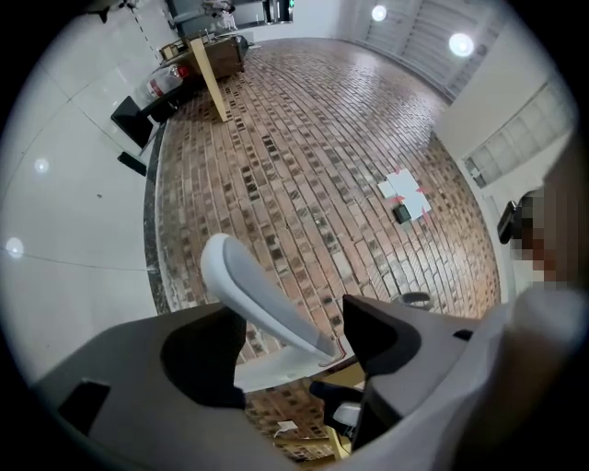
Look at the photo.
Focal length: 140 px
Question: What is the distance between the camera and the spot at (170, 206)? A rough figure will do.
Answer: The camera is 64 cm from the spot at (170, 206).

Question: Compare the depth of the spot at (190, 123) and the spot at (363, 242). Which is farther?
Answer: The spot at (190, 123) is further away.

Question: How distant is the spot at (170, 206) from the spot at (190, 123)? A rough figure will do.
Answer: Roughly 80 cm.

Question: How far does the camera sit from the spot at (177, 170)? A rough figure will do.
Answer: Maybe 70 cm.

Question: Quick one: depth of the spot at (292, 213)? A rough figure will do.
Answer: 63 cm from the camera.

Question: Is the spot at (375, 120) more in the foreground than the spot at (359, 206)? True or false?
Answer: false

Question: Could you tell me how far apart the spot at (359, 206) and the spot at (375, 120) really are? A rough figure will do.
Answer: Just about 82 cm.

